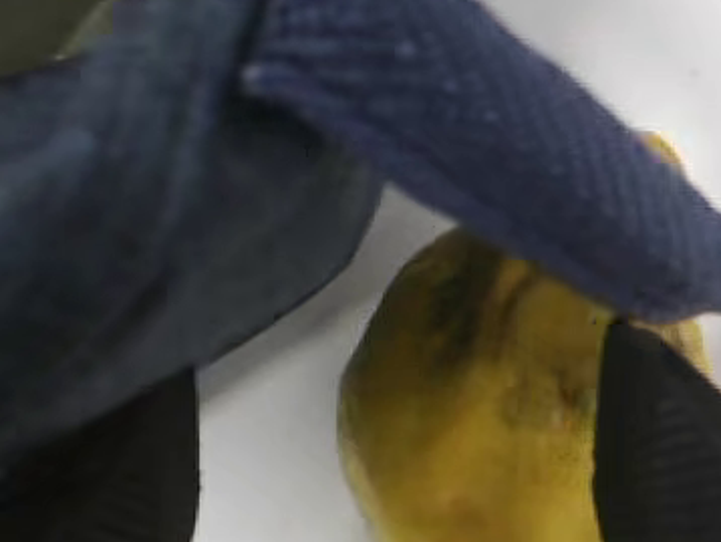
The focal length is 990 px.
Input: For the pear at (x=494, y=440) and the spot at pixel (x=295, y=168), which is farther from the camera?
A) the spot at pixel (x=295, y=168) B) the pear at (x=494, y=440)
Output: B)
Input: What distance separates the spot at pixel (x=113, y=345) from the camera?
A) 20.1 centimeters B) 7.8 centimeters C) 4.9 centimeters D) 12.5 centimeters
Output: B)
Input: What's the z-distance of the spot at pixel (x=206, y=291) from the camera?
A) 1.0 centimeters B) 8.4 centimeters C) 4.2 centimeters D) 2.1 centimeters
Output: B)
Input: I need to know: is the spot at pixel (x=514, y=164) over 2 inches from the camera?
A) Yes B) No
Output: A)
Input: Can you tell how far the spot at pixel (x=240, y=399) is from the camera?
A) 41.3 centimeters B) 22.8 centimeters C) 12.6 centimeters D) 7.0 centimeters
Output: B)
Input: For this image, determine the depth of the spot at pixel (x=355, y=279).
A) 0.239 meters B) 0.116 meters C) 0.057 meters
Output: A)
